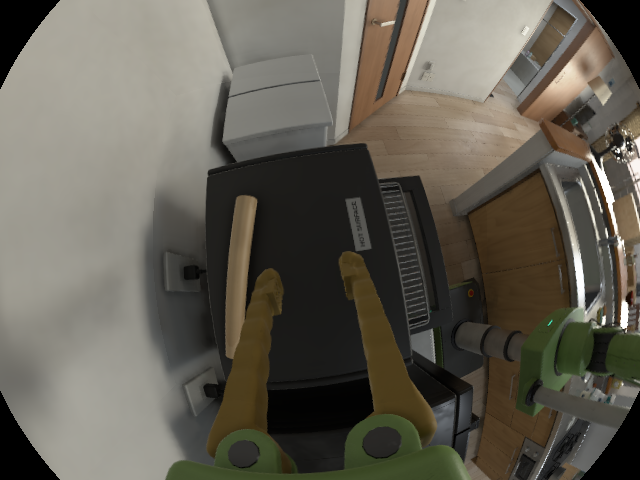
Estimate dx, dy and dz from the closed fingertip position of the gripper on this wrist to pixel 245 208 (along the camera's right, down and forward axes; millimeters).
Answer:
(-84, -68, 77)

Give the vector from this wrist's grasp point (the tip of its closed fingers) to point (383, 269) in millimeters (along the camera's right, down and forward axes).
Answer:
(87, 8, 85)

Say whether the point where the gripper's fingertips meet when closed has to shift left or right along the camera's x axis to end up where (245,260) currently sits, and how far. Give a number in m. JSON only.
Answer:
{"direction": "left", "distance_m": 0.080}

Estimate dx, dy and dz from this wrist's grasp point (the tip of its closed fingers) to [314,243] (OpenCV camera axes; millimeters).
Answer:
(1, -25, 93)

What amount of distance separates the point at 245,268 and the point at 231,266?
0.056 ft

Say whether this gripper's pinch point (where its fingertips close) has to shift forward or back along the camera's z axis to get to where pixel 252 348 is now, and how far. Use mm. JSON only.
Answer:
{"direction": "back", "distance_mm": 89}

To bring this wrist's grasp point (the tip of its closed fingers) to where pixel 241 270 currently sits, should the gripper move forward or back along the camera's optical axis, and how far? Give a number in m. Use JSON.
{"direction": "forward", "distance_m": 0.064}

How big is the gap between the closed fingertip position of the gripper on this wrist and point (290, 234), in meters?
0.106

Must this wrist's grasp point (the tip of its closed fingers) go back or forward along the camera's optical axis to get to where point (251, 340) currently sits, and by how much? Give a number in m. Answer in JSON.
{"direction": "back", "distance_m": 0.082}

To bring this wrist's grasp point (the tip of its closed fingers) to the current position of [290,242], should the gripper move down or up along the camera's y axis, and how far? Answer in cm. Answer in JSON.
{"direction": "up", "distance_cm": 2.6}

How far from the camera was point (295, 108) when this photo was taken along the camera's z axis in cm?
55.9

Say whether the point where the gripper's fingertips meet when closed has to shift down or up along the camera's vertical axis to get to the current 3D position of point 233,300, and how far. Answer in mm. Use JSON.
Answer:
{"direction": "down", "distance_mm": 40}

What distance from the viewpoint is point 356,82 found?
1.031m

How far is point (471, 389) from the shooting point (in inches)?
7.16

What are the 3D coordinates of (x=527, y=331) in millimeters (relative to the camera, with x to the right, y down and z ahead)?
(1209, 533, 734)

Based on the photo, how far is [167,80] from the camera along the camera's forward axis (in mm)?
293

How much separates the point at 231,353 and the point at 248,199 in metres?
0.188

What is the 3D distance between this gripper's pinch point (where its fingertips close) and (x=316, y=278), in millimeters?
85

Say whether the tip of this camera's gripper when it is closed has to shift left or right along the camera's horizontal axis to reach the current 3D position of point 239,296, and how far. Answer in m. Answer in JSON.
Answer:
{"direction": "left", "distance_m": 0.085}
